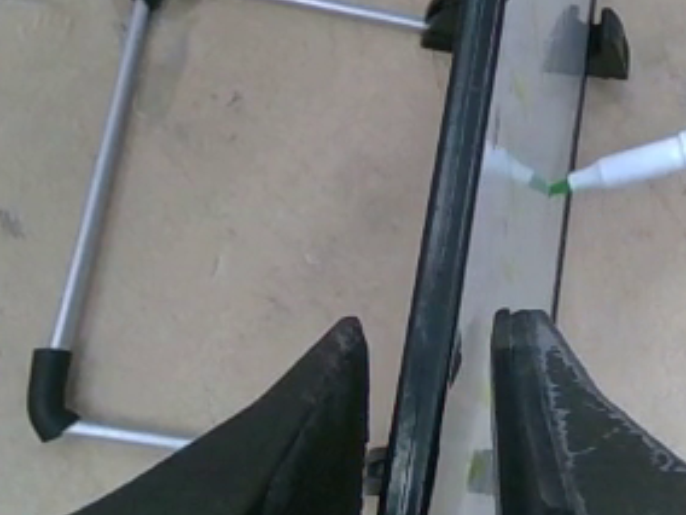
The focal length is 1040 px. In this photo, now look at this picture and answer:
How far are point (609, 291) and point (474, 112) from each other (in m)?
0.238

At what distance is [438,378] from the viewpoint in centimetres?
12.0

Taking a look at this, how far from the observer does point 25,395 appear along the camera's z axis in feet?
1.071

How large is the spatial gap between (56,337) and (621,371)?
0.179 meters

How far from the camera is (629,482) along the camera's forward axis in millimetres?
85

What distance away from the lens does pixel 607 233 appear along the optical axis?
35.5cm

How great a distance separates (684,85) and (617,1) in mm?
41

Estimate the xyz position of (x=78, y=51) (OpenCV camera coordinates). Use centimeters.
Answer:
(-8.4, -6.7, 34.9)

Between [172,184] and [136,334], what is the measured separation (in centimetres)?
4.8

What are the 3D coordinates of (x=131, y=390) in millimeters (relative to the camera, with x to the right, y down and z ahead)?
(-62, 39, 330)

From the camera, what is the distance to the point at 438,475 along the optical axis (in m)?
0.123

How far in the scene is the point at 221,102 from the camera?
0.351 metres

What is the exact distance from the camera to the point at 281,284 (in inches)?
13.40

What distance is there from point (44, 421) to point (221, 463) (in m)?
0.240

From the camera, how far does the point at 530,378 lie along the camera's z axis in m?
0.113

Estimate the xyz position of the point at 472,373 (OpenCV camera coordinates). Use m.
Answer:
(0.017, 0.015, 0.137)

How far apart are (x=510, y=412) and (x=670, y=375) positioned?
254 millimetres

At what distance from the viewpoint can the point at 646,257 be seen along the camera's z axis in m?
0.355
